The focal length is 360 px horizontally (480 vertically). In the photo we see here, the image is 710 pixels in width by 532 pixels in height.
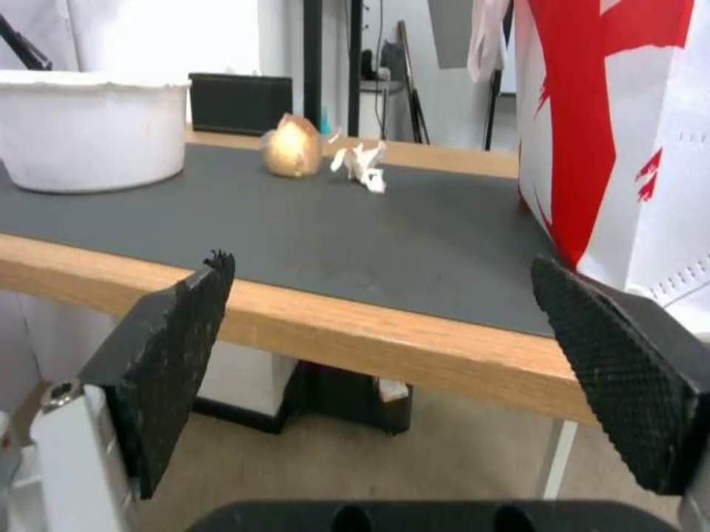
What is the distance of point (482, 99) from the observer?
2.733m

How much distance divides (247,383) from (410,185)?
2.983 feet

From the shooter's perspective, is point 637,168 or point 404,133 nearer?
point 637,168

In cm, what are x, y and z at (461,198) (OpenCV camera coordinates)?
(14.2, -6.5, 48.3)

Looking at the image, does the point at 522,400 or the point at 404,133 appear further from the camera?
the point at 404,133

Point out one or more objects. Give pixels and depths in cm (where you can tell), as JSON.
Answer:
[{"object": "small knotted clear bag", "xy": [293, 146]}, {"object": "crumpled white tissue", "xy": [361, 163], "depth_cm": 49.6}, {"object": "white-and-red takeout bag", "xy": [621, 140], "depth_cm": 22.5}]

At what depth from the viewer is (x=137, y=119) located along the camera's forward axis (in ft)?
1.347

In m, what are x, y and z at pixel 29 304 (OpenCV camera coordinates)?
(-1.127, 0.110, 1.223)

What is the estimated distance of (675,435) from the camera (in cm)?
7.0

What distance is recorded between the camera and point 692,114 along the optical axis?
8.09 inches

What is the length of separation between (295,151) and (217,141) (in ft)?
1.053

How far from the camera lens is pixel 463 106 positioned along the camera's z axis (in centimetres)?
279.2

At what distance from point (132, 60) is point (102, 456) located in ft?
3.687

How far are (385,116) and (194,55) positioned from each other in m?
1.230

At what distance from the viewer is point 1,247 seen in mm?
336

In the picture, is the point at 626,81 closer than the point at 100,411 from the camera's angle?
No

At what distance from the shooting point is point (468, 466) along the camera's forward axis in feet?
3.684

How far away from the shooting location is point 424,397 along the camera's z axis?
1.354 m
